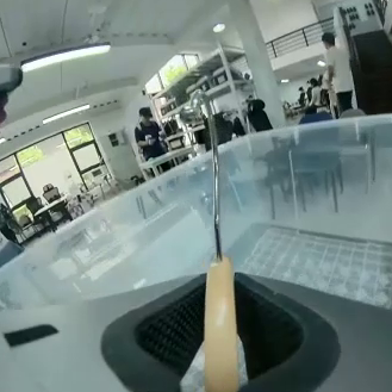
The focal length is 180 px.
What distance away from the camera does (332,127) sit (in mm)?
280

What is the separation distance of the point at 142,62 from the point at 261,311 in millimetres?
4619

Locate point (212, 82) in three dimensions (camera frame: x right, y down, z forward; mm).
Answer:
(190, -1525, 2168)

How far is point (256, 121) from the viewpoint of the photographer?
1.914 metres

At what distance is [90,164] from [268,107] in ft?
19.058

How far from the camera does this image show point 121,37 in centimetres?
219.6

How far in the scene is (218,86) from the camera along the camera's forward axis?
205.9 cm

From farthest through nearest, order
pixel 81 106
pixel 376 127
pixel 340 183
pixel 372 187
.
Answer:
pixel 81 106, pixel 340 183, pixel 372 187, pixel 376 127

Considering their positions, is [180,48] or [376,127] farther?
[180,48]

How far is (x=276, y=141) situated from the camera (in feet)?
1.269

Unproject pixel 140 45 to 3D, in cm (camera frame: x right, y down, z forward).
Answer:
(-100.0, -243.0, 240.9)

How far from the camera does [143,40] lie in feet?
7.861

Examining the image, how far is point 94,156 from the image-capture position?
5.764 m

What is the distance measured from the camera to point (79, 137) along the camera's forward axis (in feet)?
17.543

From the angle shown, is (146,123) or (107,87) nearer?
(146,123)

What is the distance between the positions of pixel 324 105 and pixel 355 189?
4300 mm

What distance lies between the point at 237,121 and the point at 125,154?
468.9 centimetres
